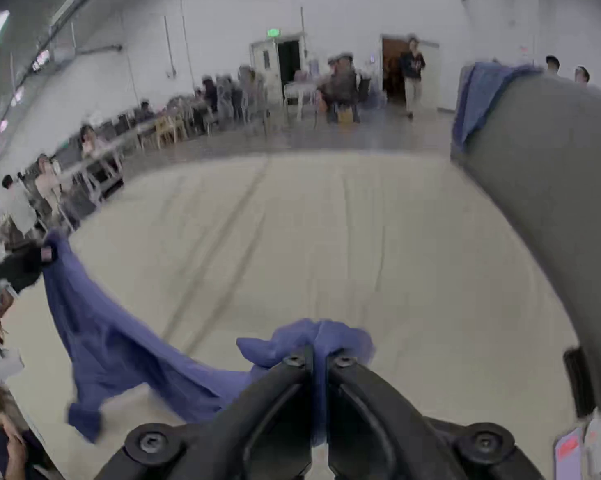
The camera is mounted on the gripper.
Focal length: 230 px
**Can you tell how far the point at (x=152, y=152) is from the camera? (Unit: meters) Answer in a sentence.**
Along the camera's viewing axis, the point at (x=152, y=152) is 4.54 m out.

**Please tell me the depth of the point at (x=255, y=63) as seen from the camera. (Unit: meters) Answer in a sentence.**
Relative to the camera, the point at (x=255, y=63) sits at a depth of 5.32 m.

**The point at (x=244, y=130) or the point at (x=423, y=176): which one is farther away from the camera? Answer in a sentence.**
Depth comparison of the point at (x=244, y=130) and the point at (x=423, y=176): the farther is the point at (x=244, y=130).

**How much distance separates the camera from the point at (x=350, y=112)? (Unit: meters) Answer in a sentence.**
In this image, the depth of the point at (x=350, y=112) is roughly 3.22 m.

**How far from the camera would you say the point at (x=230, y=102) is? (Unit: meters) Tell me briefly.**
The point at (x=230, y=102) sits 4.04 m from the camera.

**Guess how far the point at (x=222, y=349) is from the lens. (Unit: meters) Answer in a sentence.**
From the viewpoint of this photo, the point at (x=222, y=349) is 0.39 m away.

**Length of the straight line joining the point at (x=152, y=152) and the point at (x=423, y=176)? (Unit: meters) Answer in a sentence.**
The Euclidean distance from the point at (x=152, y=152) to the point at (x=423, y=176) measures 5.70 m.

